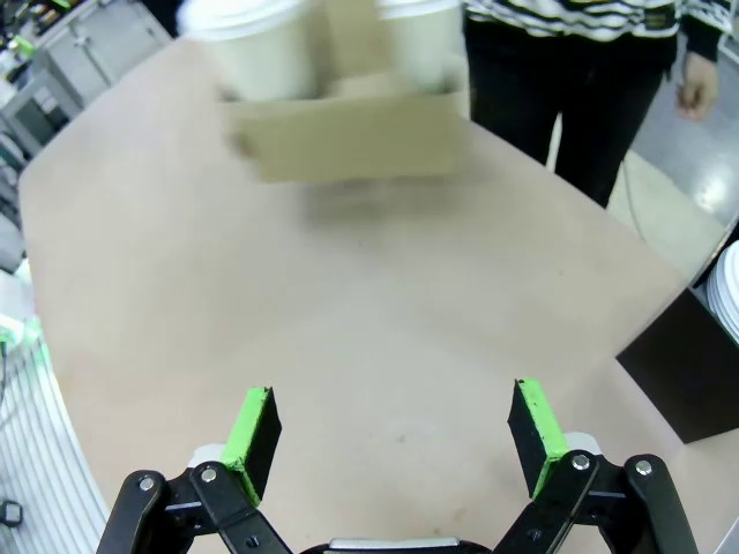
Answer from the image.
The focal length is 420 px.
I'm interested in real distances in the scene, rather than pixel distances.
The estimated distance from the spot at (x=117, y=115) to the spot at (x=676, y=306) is 34.4 inches.
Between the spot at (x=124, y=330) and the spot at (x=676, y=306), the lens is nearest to the spot at (x=676, y=306).
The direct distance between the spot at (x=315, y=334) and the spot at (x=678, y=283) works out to 14.3 inches.
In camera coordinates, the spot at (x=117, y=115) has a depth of 25.8 inches.
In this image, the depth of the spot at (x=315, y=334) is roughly 15.3 inches.
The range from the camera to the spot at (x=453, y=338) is 14.3 inches.
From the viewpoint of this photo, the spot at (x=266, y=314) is 16.0 inches away.
